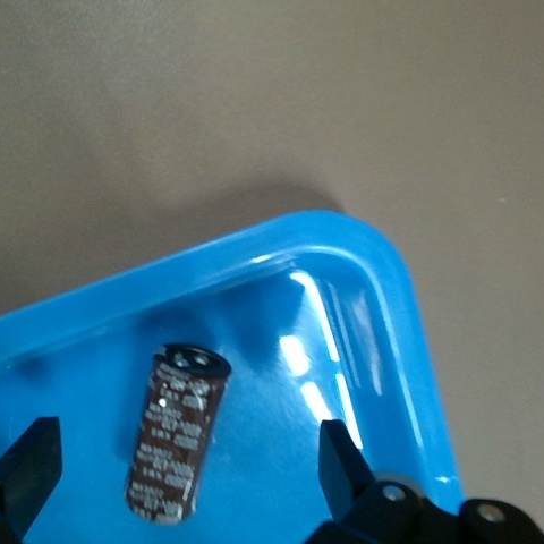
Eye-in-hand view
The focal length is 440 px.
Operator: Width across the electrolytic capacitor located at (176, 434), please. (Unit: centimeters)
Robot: About 2.5 centimeters.
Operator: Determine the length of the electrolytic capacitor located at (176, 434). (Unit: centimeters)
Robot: Probably 6.5 centimeters.
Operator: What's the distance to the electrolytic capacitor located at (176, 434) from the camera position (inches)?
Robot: About 6.0 inches from the camera.
